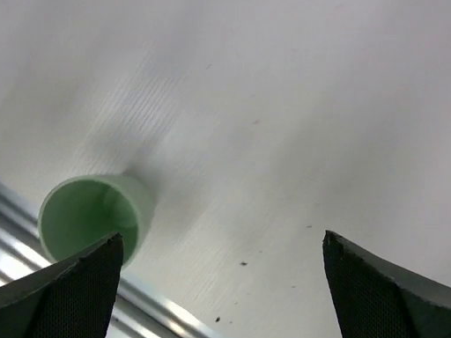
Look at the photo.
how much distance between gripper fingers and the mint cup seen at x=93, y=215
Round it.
It's 21cm.
